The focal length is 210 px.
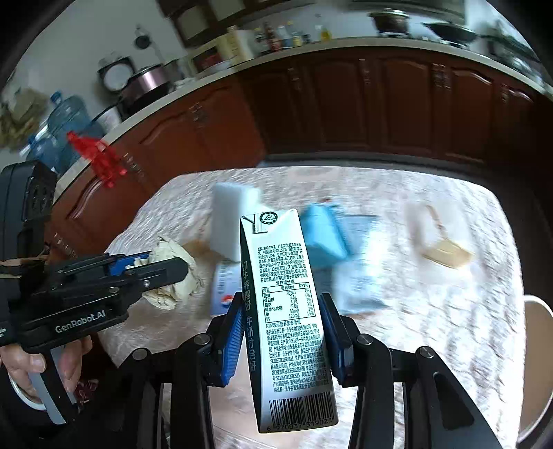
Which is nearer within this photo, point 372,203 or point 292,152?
point 372,203

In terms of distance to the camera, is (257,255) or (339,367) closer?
(339,367)

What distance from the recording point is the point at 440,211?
230mm

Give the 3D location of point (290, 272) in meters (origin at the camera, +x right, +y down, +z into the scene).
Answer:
(0.006, 0.013, 0.100)

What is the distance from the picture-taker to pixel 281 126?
1226mm

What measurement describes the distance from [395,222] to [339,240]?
112mm

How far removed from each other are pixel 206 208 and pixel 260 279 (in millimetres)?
344

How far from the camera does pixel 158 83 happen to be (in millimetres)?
693

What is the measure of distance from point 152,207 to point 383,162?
1.263 meters

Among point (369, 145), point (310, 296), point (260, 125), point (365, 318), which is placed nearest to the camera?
point (310, 296)

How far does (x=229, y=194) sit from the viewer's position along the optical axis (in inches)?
8.97

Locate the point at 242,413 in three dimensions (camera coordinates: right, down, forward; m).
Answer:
(-0.033, 0.159, 0.153)

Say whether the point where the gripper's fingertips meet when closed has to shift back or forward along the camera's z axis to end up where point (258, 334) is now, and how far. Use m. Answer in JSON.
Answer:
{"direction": "back", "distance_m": 0.045}

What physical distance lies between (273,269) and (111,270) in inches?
5.19

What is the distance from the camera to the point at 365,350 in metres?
0.068

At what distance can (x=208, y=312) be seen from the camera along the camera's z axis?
0.815ft

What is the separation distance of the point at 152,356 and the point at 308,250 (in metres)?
0.157

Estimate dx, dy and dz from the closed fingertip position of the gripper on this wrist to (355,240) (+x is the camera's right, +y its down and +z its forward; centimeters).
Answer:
(7.3, -4.1, 6.3)

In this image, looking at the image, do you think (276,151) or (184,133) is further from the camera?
(276,151)

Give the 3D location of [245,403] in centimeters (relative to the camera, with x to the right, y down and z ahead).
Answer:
(-2.9, 15.0, 15.9)

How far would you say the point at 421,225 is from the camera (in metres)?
0.229

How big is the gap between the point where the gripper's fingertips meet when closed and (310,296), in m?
0.040

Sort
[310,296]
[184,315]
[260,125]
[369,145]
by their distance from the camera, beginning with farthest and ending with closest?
[260,125] > [369,145] > [184,315] > [310,296]

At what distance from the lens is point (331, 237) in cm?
19.5

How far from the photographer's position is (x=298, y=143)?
128.3cm

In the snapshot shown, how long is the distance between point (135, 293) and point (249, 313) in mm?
71

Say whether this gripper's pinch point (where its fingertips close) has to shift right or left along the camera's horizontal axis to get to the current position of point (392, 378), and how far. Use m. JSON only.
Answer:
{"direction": "right", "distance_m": 0.036}
